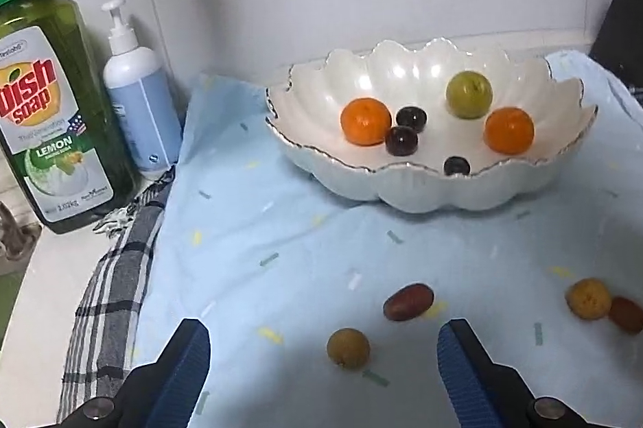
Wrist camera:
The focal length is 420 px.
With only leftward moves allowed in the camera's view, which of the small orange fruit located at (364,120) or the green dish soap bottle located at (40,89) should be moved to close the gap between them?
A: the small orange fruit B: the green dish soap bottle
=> A
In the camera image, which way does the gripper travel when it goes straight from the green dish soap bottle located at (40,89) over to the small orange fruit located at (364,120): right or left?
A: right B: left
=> A
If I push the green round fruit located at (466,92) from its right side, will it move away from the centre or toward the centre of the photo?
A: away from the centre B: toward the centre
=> B
